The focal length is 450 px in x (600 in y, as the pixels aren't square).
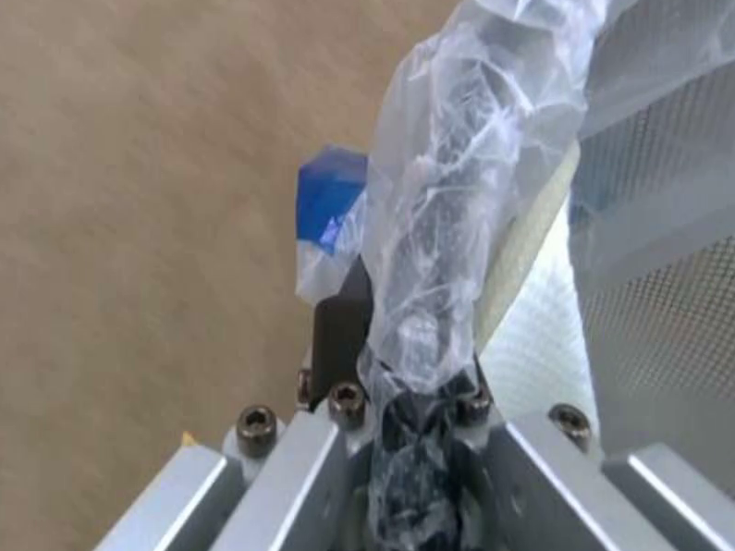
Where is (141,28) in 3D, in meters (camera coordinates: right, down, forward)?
(-0.237, -0.196, 0.463)

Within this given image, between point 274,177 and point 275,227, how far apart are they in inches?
1.74

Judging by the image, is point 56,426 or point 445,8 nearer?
point 56,426

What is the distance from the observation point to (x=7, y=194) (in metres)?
0.37

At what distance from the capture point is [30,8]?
42.6 cm

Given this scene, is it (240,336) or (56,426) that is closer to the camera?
(56,426)

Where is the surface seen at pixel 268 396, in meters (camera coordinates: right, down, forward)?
(-0.090, 0.082, 0.405)

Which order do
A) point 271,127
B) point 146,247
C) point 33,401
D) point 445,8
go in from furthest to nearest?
point 445,8 → point 271,127 → point 146,247 → point 33,401

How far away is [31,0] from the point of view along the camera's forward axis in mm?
428

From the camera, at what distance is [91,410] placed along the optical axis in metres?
0.35

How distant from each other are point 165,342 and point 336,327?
31.2 centimetres

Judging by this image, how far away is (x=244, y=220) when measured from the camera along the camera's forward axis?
444 millimetres

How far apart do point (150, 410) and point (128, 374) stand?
0.097 feet

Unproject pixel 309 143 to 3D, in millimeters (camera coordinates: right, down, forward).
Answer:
(-64, -109, 497)

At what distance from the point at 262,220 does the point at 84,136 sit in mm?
176

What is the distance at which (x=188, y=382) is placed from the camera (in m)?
0.38

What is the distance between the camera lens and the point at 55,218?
38.0 cm

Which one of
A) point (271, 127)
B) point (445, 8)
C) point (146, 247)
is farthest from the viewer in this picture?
point (445, 8)

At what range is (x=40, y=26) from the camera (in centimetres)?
42.4

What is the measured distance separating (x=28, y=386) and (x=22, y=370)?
0.037 ft

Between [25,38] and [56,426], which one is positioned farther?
[25,38]

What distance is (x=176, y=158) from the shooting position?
436 millimetres

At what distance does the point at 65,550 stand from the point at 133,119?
0.29 meters
